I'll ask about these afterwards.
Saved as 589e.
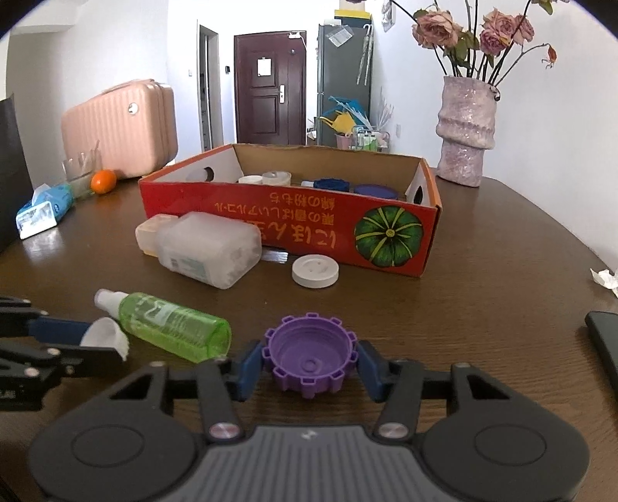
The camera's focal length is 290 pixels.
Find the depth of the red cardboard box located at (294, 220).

roughly 258 millimeters

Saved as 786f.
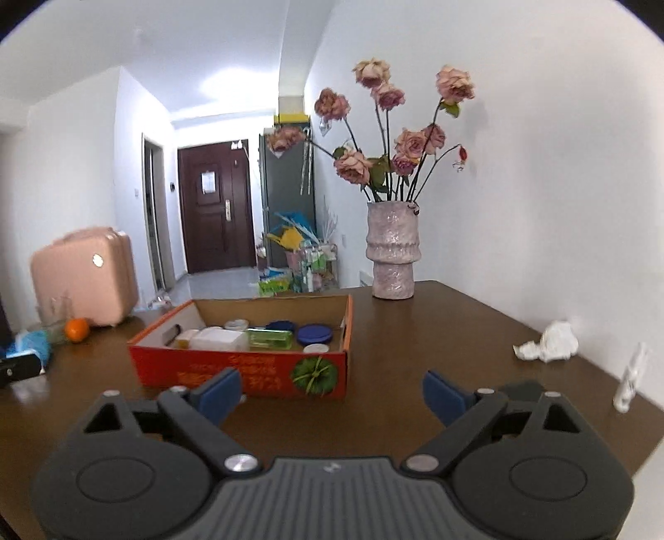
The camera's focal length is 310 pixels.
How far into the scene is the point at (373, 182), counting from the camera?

roughly 668 millimeters

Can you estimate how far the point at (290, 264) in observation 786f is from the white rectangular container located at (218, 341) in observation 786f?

roughly 2620 millimeters

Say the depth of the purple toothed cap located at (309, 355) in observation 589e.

roughly 150 millimeters

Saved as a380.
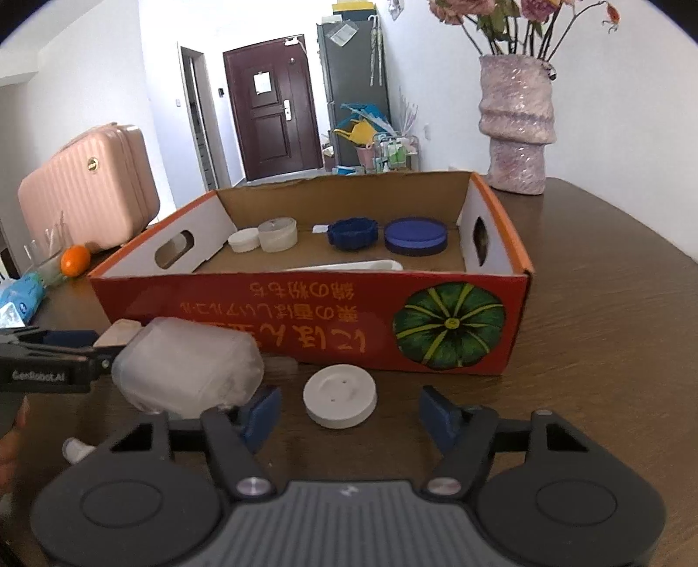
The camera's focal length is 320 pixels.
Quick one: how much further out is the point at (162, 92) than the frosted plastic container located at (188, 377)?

roughly 1877 millimeters

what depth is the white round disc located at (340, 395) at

roughly 174 millimeters

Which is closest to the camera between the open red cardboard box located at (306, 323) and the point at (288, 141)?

the open red cardboard box located at (306, 323)

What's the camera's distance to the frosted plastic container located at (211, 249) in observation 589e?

roughly 222 millimeters

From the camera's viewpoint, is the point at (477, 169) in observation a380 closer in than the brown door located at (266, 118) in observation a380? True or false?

true

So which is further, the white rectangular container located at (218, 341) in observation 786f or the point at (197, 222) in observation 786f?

the point at (197, 222) in observation 786f

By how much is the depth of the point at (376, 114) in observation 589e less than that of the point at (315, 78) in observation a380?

1293 millimeters

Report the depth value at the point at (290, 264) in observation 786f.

roughly 3030 millimeters

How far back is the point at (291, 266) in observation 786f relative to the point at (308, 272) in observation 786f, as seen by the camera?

roughly 634 millimeters

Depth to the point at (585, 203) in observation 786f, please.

roughly 371 millimeters

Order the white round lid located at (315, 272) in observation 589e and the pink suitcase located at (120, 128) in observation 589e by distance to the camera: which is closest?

the white round lid

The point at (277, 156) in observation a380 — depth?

roughly 4295 millimeters

